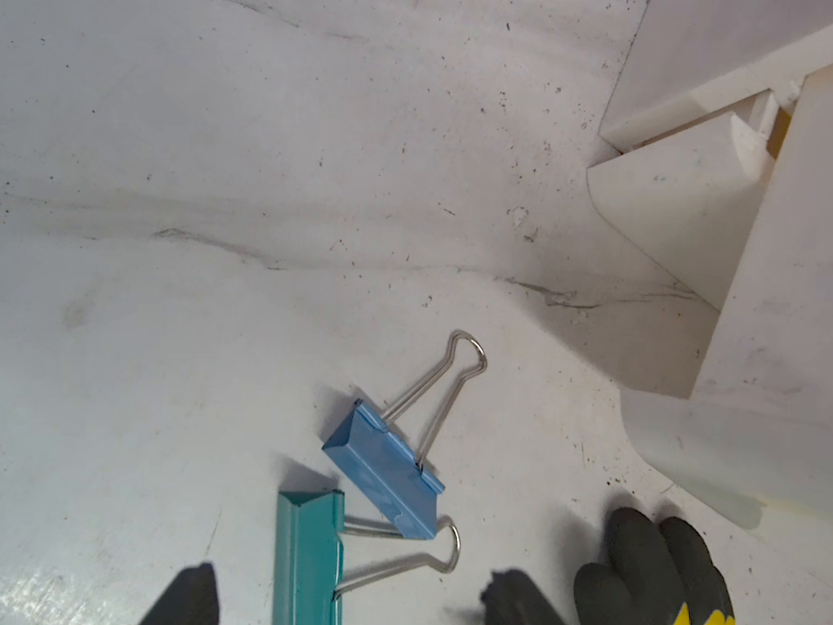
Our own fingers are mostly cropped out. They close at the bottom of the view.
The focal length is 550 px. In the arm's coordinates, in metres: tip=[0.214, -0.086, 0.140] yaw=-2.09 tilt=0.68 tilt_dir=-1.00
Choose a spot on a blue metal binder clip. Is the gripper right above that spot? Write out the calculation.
Blue metal binder clip: at (375, 457)
Spot straight below the gripper: (247, 467)
Offset right in the picture ≈ 0.046 m
Offset up in the picture ≈ 0.003 m
Picture right, in the arm's axes = (cos(yaw), sin(yaw)) = (cos(-2.09), sin(-2.09)) = (-0.496, -0.868)
Picture up, in the arm's axes = (-sin(yaw), cos(yaw)) = (0.868, -0.496)
Move = offset right × picture right + offset up × picture up = 0.046 × (-0.496, -0.868) + 0.003 × (0.868, -0.496) = (-0.020, -0.041) m
Target = tip + move = (0.214, -0.086) + (-0.020, -0.041) = (0.194, -0.127) m
Length of the move = √((-0.020)² + (-0.041)²) = 0.046 m
Lined up (within 0.02 m)? 0.046 ≥ 0.02, so no
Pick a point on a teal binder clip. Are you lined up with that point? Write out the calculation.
Teal binder clip: at (309, 515)
Spot straight below the gripper: (247, 467)
Offset right in the picture ≈ 0.021 m
Offset up in the picture ≈ -0.015 m
Picture right, in the arm's axes = (cos(yaw), sin(yaw)) = (cos(-2.09), sin(-2.09)) = (-0.496, -0.868)
Picture up, in the arm's axes = (-sin(yaw), cos(yaw)) = (0.868, -0.496)
Move = offset right × picture right + offset up × picture up = 0.021 × (-0.496, -0.868) + (-0.015) × (0.868, -0.496) = (-0.023, -0.011) m
Target = tip + move = (0.214, -0.086) + (-0.023, -0.011) = (0.191, -0.097) m
Length of the move = √((-0.023)² + (-0.011)²) = 0.025 m
Lined up (within 0.02 m)? 0.025 ≥ 0.02, so no
